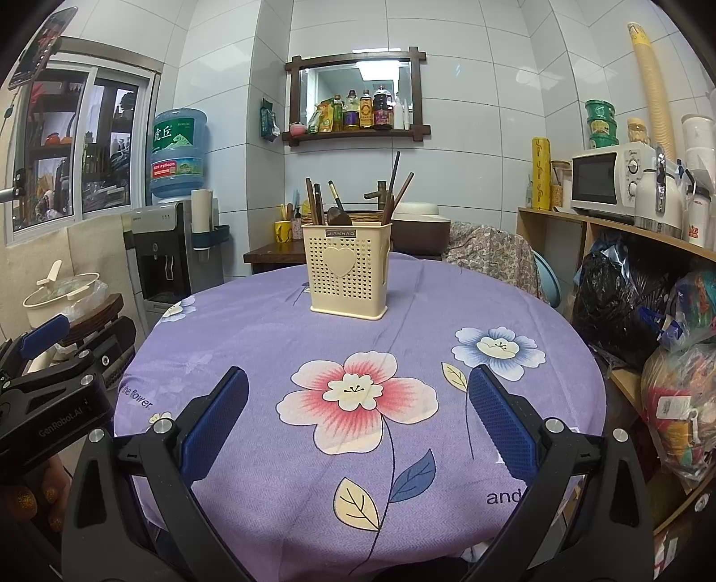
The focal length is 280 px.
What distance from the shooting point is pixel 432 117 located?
3.893ft

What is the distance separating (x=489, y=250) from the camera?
89.8cm

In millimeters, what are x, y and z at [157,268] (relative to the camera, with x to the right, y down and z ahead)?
(-858, -88, 946)

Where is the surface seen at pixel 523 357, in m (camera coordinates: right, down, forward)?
(0.226, 0.094, 0.321)

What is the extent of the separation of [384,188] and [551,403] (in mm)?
1208

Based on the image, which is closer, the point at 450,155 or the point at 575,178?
the point at 575,178

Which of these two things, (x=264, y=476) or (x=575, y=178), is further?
(x=575, y=178)

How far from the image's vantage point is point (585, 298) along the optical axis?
0.618 meters

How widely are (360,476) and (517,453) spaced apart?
158 mm

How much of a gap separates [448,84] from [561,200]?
2.713ft

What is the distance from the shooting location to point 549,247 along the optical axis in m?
1.210

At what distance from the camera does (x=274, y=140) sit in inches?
48.27

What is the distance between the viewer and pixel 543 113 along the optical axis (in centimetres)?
104.3

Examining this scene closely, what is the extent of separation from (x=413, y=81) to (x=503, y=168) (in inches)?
25.88

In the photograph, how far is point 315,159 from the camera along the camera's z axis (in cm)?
134.8

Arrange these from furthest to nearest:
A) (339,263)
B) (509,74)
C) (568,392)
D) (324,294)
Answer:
1. (509,74)
2. (324,294)
3. (339,263)
4. (568,392)

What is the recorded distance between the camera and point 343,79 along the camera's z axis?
3.887 ft

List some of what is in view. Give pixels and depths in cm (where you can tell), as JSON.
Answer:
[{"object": "round tabletop", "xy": [268, 341], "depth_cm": 38.7}, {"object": "dark spoon", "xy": [339, 216], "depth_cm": 41.8}, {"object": "microwave", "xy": [603, 179]}, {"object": "cream perforated utensil holder", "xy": [347, 270], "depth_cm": 44.3}]
